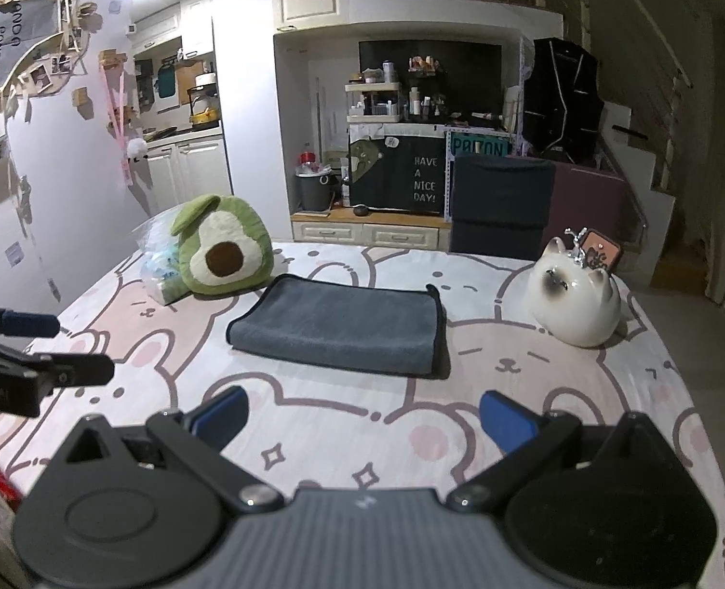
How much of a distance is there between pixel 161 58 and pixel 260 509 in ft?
11.854

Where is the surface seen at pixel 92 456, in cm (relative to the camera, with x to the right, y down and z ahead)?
(-7.2, 4.2, 6.7)

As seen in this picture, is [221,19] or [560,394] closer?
[560,394]

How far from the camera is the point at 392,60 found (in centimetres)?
204.9

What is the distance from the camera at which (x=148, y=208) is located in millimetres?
1206

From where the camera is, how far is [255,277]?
24.72 inches

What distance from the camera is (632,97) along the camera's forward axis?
1423 mm

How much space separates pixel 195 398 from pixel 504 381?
40.2cm

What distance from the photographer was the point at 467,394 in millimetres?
414

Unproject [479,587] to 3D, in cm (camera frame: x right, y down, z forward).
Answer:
(1.5, 3.8, 3.4)

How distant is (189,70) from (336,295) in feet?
9.592

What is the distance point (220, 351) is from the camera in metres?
0.498

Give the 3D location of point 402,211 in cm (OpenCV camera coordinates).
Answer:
(25.7, -54.2, 228.6)

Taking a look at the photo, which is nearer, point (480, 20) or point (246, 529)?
point (246, 529)

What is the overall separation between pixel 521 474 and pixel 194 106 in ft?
9.902

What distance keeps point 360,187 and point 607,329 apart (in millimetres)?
2020

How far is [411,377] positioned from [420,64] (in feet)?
6.577

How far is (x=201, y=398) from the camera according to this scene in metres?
0.420

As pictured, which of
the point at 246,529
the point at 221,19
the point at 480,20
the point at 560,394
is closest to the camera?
the point at 246,529

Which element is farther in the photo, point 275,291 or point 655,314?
point 655,314

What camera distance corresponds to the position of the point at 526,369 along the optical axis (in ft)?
1.442

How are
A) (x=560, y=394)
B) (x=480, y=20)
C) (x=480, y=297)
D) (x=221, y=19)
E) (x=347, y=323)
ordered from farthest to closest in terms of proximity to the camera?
(x=221, y=19) > (x=480, y=20) > (x=480, y=297) > (x=347, y=323) > (x=560, y=394)

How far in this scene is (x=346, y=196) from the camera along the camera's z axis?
238.8cm
